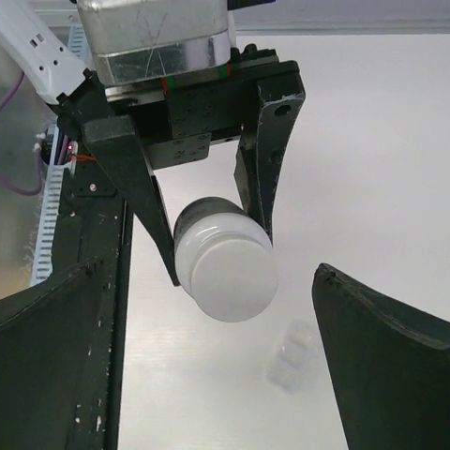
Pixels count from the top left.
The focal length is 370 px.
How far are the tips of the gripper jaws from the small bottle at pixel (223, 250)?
12mm
